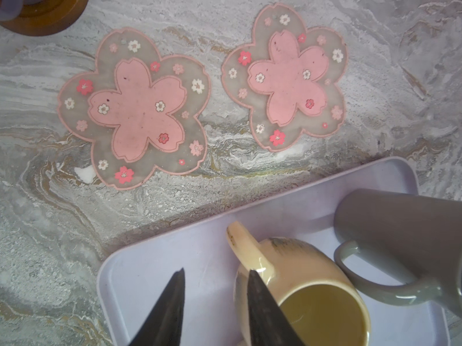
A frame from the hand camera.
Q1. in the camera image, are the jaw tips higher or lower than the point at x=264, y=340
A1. Higher.

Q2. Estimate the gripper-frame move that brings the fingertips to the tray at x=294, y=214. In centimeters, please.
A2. 9.5 centimeters to the right, 6.0 centimeters down and 12.1 centimeters forward.

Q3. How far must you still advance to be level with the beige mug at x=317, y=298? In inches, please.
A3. 2.0 inches.

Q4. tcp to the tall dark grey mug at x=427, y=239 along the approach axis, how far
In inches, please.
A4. 1.7 inches.

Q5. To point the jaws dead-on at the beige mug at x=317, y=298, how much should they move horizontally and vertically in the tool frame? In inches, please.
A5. 3.8 inches to the right and 3.8 inches down.

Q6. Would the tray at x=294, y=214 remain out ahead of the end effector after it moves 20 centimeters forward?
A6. Nope.

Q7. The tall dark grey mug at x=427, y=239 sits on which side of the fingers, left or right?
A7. Right.

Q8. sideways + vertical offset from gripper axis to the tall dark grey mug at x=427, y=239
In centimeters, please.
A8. 15.9 centimeters to the right and 2.1 centimeters down.

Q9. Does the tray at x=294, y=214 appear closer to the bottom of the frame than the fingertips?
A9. Nope.

